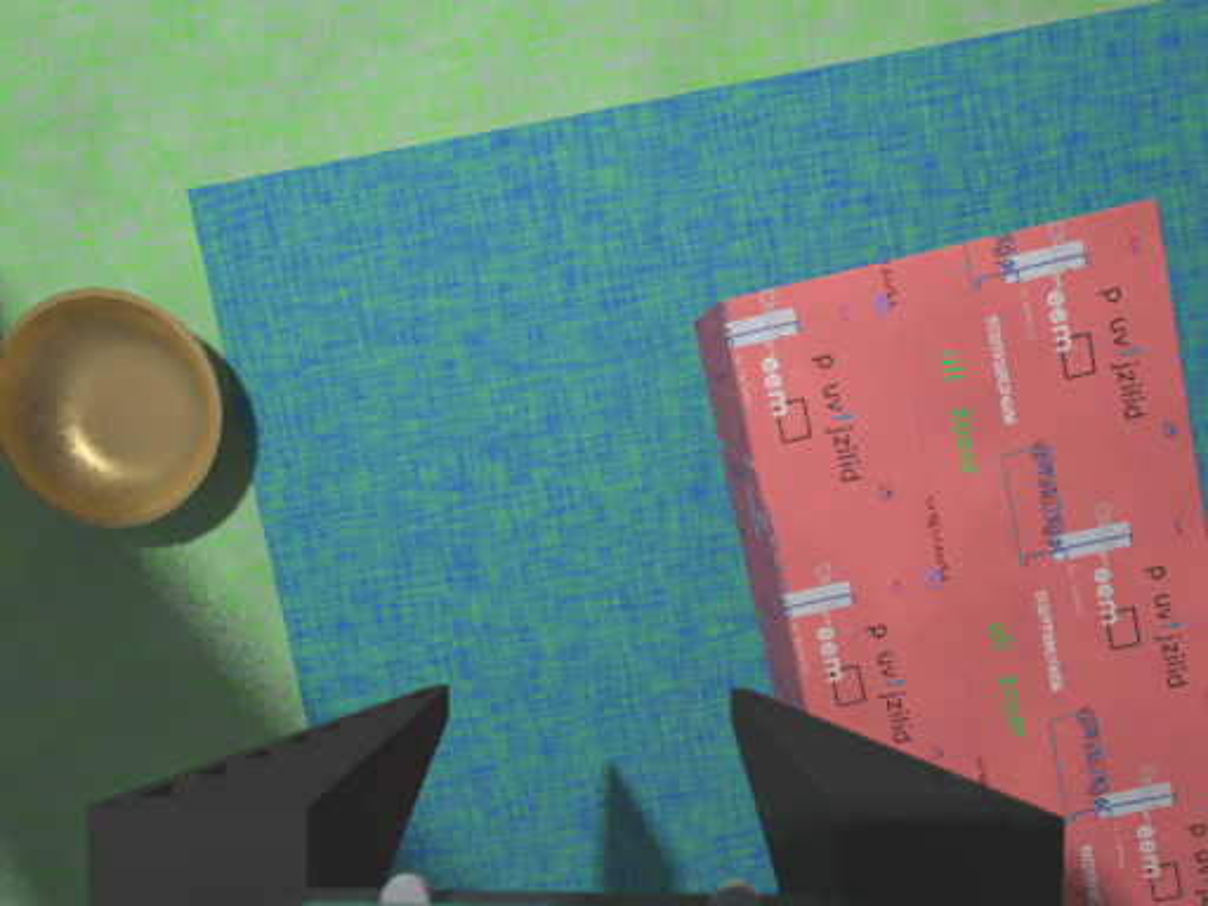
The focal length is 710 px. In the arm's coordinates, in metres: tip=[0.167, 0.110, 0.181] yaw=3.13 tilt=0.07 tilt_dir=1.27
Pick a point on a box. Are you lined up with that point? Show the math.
Box: at (989, 527)
Spot straight below the gripper: (605, 550)
Gap right in the image ≈ 0.111 m
Gap up in the image ≈ 0.027 m
Image right, in the arm's axes = (cos(yaw), sin(yaw)) = (cos(3.13), sin(3.13)) = (-1.000, 0.012)
Image up, in the arm's axes = (-sin(yaw), cos(yaw)) = (-0.012, -1.000)
Move = gap right × image right + gap up × image up = 0.111 × (-1.000, 0.012) + 0.027 × (-0.012, -1.000) = (-0.111, -0.026) m
Goal = tip + move = (0.167, 0.110) + (-0.111, -0.026) = (0.056, 0.084) m
Length of the move = √((-0.111)² + (-0.026)²) = 0.114 m
Lined up (within 0.02 m)? 0.114 ≥ 0.02, so no
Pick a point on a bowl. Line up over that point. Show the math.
Bowl: at (107, 406)
Spot straight below the gripper: (605, 550)
Gap right in the image ≈ -0.196 m
Gap up in the image ≈ 0.057 m
Image right, in the arm's axes = (cos(yaw), sin(yaw)) = (cos(3.13), sin(3.13)) = (-1.000, 0.012)
Image up, in the arm's axes = (-sin(yaw), cos(yaw)) = (-0.012, -1.000)
Move = gap right × image right + gap up × image up = -0.196 × (-1.000, 0.012) + 0.057 × (-0.012, -1.000) = (0.195, -0.059) m
Goal = tip + move = (0.167, 0.110) + (0.195, -0.059) = (0.362, 0.051) m
Length of the move = √(0.195² + (-0.059)²) = 0.204 m
Lined up to begin with (within 0.02 m)? 0.204 ≥ 0.02, so no
